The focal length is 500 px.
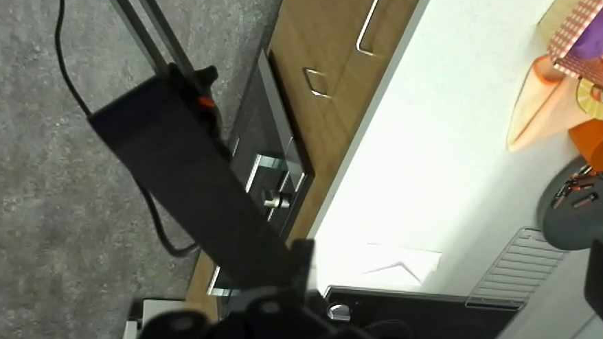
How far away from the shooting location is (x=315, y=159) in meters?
0.96

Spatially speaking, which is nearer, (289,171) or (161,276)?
(289,171)

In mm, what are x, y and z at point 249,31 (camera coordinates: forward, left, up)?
(1444, 141, 382)

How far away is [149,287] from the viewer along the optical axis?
6.640 ft

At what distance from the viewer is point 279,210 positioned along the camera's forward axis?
105.1 cm

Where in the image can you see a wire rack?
[514, 264]

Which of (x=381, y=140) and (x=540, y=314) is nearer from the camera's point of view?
(x=381, y=140)

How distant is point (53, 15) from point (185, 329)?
1449 mm

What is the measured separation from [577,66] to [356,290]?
1.700ft

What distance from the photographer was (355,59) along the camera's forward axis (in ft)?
2.80

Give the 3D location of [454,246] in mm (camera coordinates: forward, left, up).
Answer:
(888, -277, -139)

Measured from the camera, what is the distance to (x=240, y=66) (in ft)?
4.92

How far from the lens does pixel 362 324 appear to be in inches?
37.96

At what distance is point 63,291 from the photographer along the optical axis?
196.9cm

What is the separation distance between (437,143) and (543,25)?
0.22m

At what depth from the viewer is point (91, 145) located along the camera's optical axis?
1615 millimetres

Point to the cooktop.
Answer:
[417,319]

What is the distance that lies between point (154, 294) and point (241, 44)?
3.669ft
